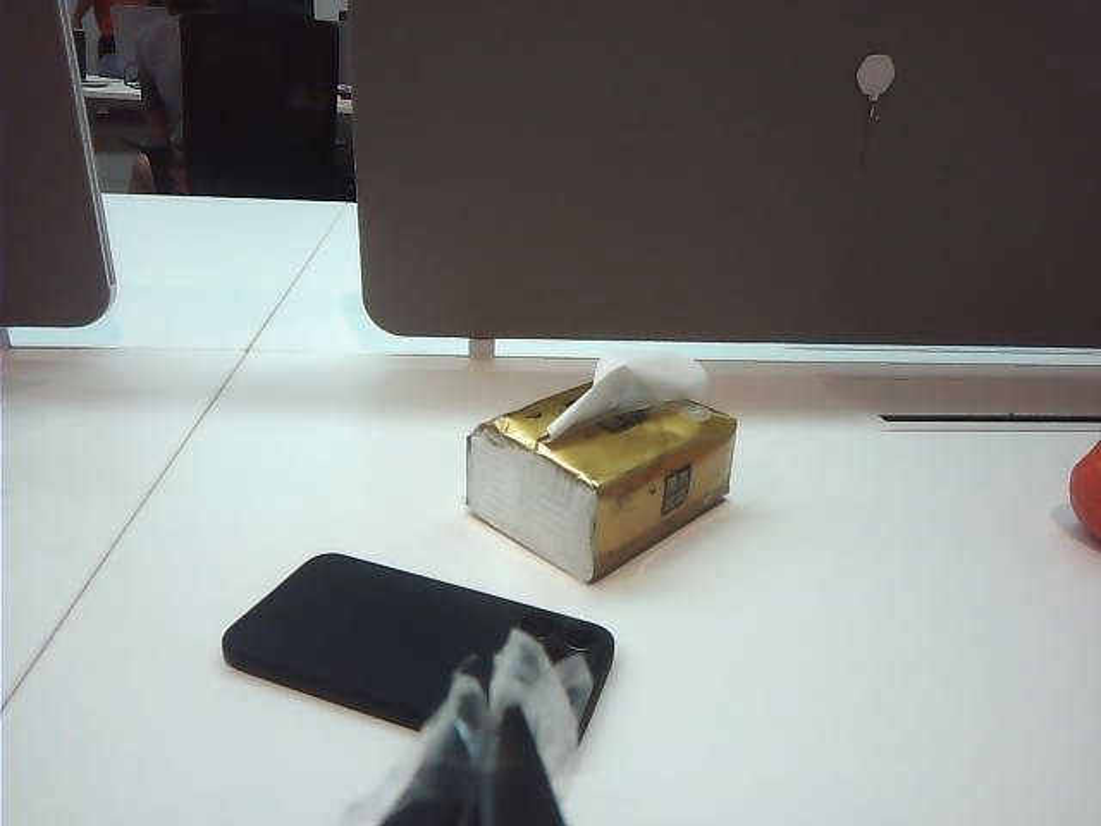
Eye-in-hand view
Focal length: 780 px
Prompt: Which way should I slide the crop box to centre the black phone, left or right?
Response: left

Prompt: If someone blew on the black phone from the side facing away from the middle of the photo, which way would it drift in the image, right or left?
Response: right

